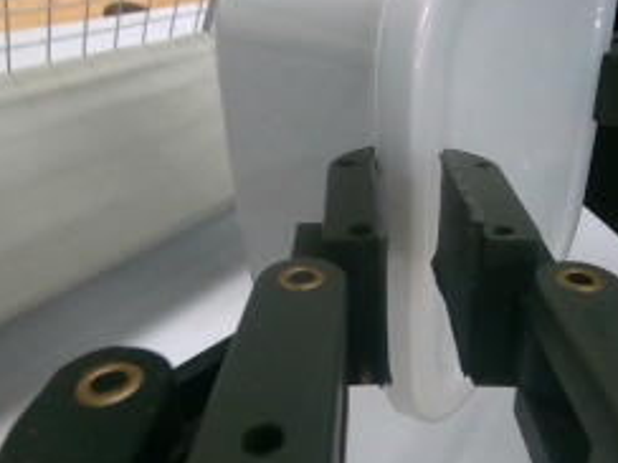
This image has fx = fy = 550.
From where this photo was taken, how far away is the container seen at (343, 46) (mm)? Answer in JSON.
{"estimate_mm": 128}

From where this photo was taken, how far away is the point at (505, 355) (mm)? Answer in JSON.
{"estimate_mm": 85}

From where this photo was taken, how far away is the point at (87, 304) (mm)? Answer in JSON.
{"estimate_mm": 323}

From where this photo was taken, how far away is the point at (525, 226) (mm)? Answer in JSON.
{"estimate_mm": 80}

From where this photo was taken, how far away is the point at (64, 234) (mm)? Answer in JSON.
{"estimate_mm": 334}

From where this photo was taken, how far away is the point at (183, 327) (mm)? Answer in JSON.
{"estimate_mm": 334}

